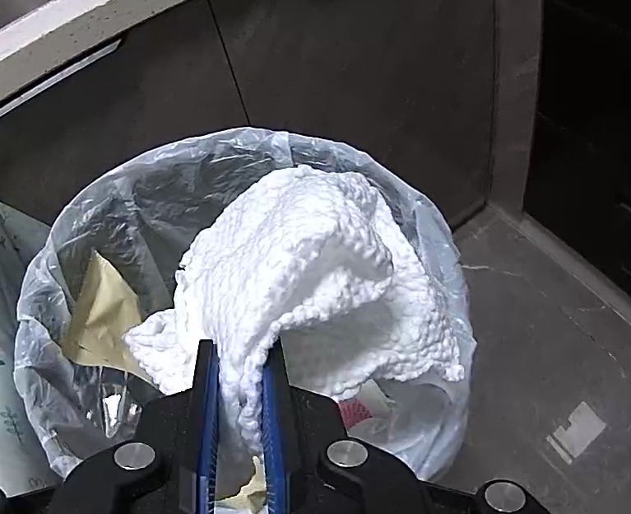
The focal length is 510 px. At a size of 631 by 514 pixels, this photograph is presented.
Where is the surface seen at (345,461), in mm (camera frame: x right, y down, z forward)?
(6, 34, 80)

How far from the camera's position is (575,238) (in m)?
0.986

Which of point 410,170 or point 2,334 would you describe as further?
point 410,170

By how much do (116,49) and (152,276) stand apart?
268 mm

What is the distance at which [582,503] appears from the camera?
757 mm

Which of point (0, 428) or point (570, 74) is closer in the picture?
point (0, 428)

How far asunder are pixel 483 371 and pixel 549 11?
672 mm

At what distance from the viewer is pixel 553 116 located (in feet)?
2.778

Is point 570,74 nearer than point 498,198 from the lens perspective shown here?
Yes

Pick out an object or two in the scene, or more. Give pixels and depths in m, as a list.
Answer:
- crumpled white paper towel [320, 287]: 0.117 m

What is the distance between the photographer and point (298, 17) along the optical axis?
1.922ft

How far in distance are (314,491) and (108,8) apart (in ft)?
1.647

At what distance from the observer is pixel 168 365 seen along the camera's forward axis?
0.415 feet

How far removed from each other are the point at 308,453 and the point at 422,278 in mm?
65

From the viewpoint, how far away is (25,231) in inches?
16.82

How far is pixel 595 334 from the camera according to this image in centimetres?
95.7

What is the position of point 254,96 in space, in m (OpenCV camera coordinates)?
(-0.074, -0.203, 0.623)

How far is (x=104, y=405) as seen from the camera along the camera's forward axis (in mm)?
269
